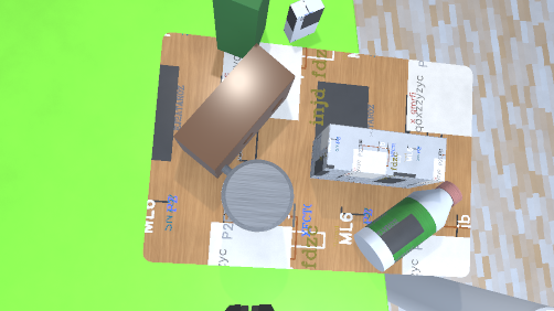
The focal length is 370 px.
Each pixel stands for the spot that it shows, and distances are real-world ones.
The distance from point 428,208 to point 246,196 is 8.7 in.
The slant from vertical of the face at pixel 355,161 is 90°.
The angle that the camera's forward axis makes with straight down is 12°.
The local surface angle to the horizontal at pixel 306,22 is 90°.
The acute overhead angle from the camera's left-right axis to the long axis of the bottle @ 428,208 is 34°.
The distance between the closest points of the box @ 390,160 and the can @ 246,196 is 1.8 in.
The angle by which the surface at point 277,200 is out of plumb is 90°.
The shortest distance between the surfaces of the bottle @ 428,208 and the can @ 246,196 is 3.7 in.
